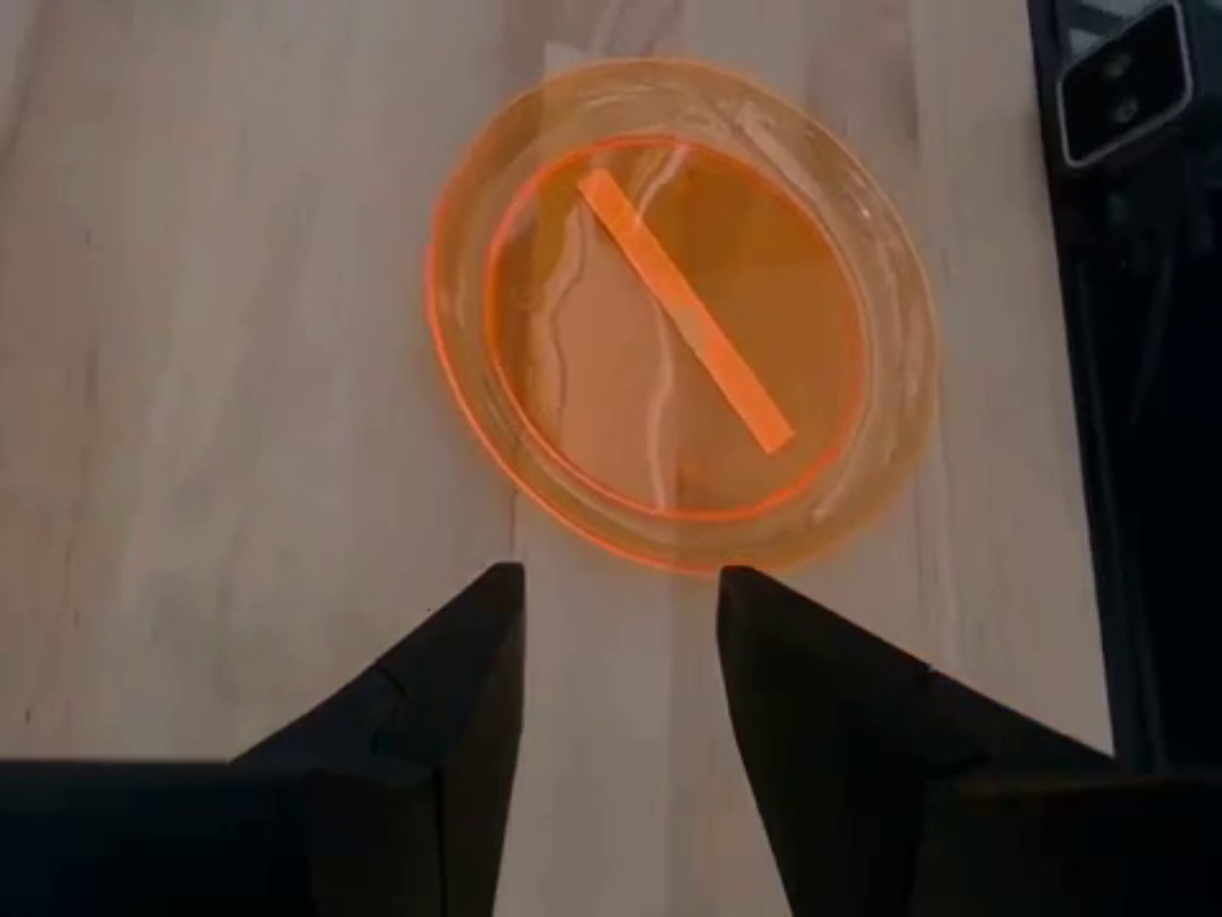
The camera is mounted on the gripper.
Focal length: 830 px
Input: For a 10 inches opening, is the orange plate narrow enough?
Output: Yep.
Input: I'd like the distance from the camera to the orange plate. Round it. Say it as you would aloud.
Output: Ten inches.
